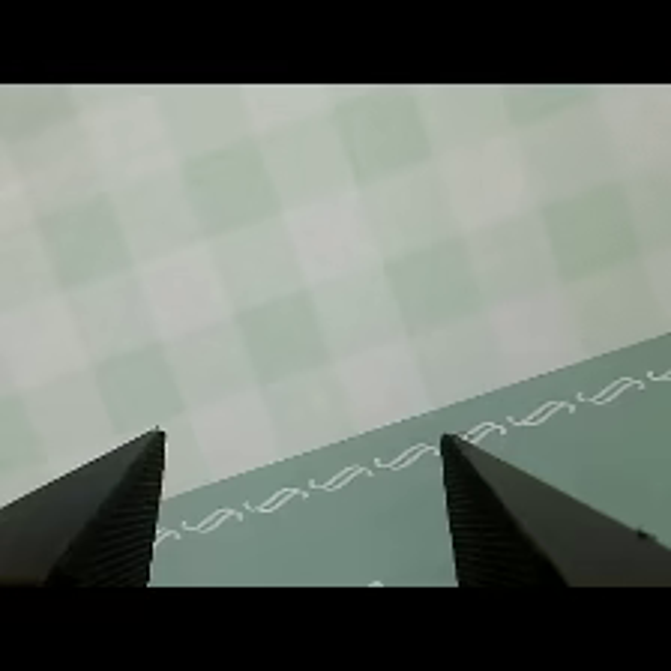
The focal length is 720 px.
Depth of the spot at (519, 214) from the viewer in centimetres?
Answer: 34.0 cm
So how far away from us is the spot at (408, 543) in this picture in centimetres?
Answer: 36.1 cm
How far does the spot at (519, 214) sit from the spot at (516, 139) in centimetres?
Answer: 3.5 cm
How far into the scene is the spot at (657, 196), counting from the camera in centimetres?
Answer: 33.6 cm
